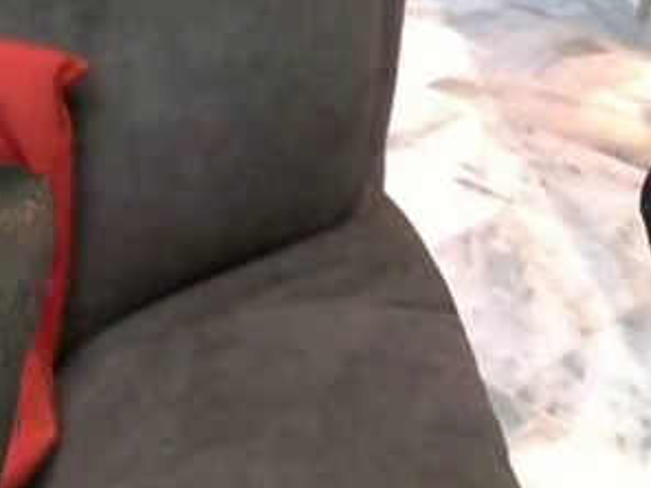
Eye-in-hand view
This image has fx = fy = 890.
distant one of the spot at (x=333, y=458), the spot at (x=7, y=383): the spot at (x=333, y=458)
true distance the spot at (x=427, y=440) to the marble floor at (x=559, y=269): 118 centimetres
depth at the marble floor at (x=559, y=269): 154 centimetres
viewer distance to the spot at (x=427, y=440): 41 centimetres
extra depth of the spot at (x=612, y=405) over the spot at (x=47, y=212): 118 centimetres
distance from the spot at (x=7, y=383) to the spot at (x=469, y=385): 39 centimetres
